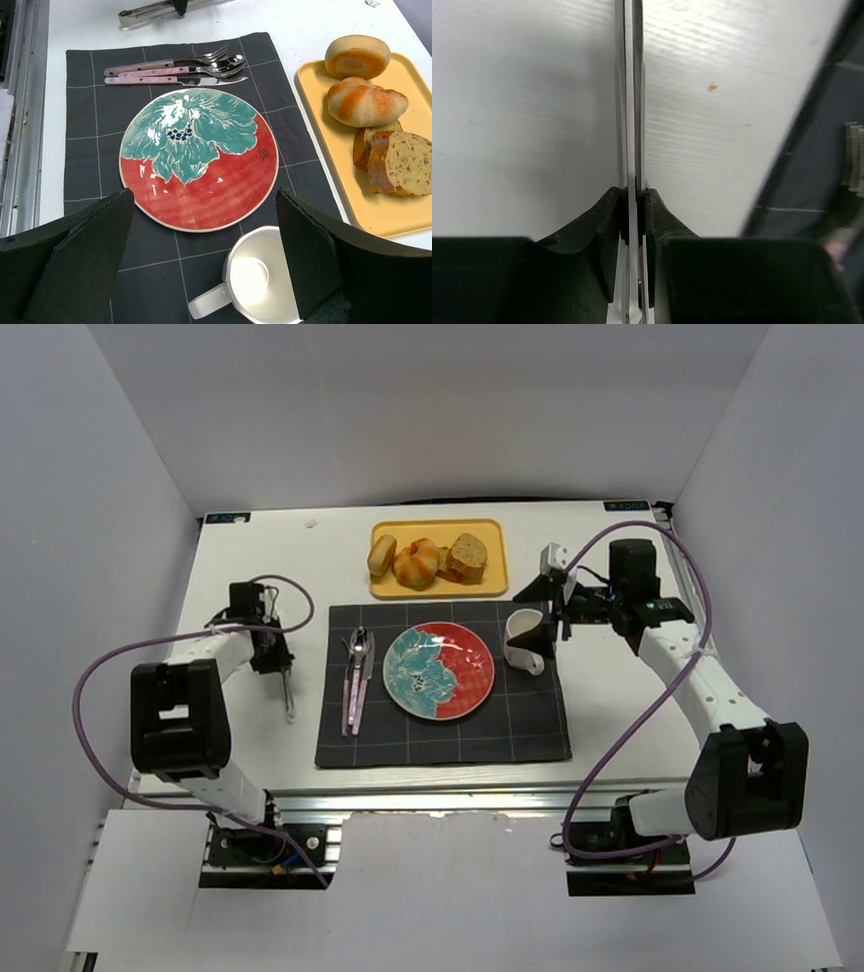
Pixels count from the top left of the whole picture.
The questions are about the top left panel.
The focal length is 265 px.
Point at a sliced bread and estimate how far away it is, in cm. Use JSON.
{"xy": [398, 163], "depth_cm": 34.6}
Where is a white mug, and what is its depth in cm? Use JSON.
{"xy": [260, 283], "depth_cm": 31.1}
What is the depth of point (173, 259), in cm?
32.7
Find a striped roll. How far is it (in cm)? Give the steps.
Pixel: (366, 100)
Edge pixels: (327, 92), (398, 118)
Span in pixels = sqrt((398 - 327)^2 + (118 - 92)^2) = 76 px
Actual span: about 10.6 cm
Distance from the camera = focal length * actual span / span in pixels = 265 * 10.6 / 76 = 37.0 cm
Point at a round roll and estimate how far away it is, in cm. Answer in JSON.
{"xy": [357, 56], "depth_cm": 40.1}
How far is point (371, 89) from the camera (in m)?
0.377
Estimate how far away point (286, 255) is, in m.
0.134
